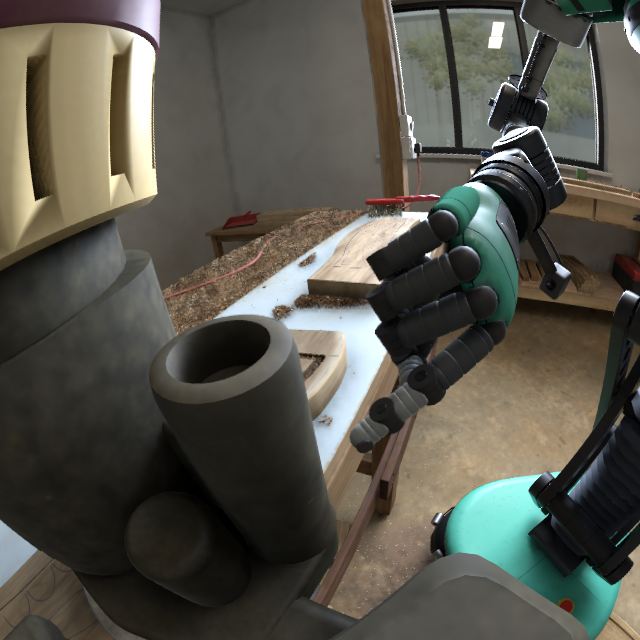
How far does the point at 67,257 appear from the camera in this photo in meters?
0.054

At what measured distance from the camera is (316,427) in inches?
10.80

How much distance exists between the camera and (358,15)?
1575mm

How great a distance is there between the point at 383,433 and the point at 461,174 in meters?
2.325

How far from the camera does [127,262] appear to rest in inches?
3.41

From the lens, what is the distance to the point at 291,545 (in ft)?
0.247

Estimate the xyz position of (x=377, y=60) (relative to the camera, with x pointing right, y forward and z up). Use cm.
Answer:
(21.2, 88.1, 95.7)

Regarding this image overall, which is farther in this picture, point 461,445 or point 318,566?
point 461,445

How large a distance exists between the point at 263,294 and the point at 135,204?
48.9 centimetres

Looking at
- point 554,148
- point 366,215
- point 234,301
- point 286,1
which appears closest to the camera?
point 234,301

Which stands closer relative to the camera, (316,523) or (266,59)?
(316,523)

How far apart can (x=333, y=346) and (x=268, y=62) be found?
9.282ft

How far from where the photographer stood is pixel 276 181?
2.620 meters

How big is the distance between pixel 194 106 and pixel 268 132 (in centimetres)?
72.2

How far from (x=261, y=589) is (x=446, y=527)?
74.3 cm

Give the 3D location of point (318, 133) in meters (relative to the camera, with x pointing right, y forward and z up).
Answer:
(-0.012, 2.240, 1.494)

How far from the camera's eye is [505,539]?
516 millimetres

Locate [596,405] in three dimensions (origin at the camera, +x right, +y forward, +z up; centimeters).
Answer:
(128.4, 103.8, -39.7)

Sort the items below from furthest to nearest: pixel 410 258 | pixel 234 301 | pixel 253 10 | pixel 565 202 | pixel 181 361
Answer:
pixel 253 10, pixel 565 202, pixel 234 301, pixel 410 258, pixel 181 361

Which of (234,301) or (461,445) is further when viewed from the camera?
(461,445)

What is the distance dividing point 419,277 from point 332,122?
2.518 metres

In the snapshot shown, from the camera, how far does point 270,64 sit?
80.60 inches

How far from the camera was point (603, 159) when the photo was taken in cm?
141.1
